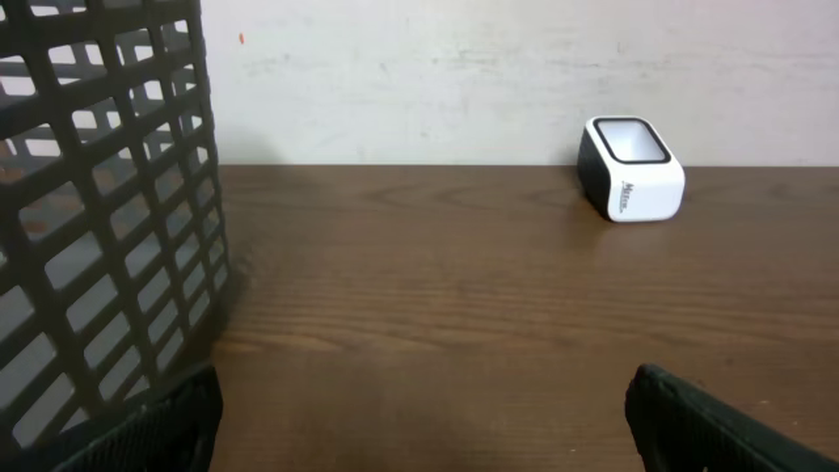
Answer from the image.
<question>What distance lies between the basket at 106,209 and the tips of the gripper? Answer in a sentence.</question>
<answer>The basket at 106,209 lies roughly 0.172m from the fingertips.</answer>
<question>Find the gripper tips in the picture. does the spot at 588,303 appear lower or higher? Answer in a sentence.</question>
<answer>In the picture, the spot at 588,303 appears higher than the gripper tips.</answer>
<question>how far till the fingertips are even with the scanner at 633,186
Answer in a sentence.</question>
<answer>Projected onto the approach axis, the distance from the fingertips to the scanner at 633,186 comes to 0.356m.</answer>
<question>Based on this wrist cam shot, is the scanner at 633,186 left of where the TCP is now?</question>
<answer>Nope.</answer>
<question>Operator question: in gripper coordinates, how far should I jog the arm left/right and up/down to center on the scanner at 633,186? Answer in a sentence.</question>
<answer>To line the gripper up with the scanner at 633,186 in its own frame, it should move 0.224m to the right and 0.077m down.</answer>
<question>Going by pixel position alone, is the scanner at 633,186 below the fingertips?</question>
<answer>Nope.</answer>
